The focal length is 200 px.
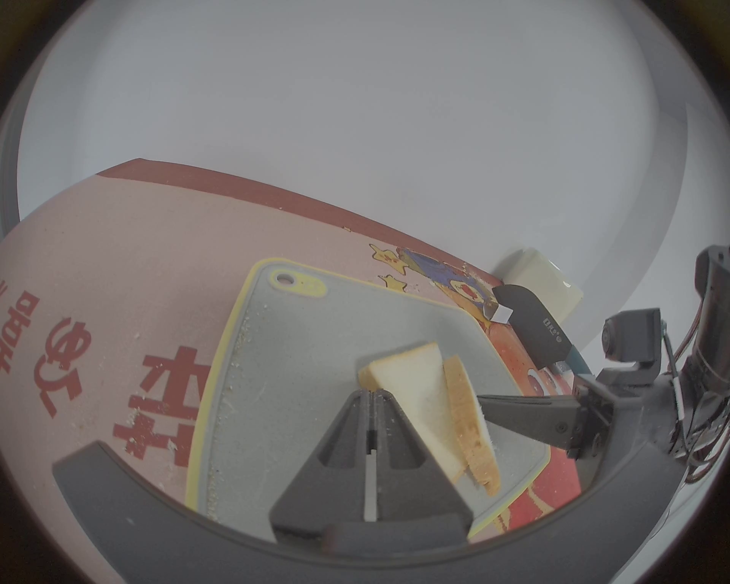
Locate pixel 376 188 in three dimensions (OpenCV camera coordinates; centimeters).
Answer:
(2.7, -19.2, 35.4)

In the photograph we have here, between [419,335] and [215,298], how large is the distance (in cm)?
15.1

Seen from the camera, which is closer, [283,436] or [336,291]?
[283,436]

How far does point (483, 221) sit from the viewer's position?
0.45m

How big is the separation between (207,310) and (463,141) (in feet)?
1.58

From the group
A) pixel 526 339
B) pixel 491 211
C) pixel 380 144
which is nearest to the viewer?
pixel 526 339

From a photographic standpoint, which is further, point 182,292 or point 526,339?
point 526,339

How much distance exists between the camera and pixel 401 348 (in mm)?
139

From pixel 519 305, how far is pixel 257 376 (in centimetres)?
34.8

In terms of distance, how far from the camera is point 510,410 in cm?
9.3

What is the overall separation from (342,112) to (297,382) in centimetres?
37.8

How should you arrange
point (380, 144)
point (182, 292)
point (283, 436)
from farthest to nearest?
point (380, 144), point (182, 292), point (283, 436)

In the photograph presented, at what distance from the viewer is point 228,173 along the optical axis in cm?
27.4

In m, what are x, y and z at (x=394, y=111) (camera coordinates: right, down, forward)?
(0.057, -0.310, 0.271)

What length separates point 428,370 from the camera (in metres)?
0.12

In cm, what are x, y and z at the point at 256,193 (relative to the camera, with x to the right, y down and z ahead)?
(-15.5, -14.2, 25.5)

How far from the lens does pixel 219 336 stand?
0.293ft

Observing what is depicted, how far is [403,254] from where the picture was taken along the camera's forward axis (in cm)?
31.1

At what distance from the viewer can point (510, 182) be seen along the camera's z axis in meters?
0.39

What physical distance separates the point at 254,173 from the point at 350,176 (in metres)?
0.17

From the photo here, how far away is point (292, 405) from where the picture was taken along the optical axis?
0.08 metres

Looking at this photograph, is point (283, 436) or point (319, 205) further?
point (319, 205)

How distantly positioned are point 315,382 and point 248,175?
35.6 cm
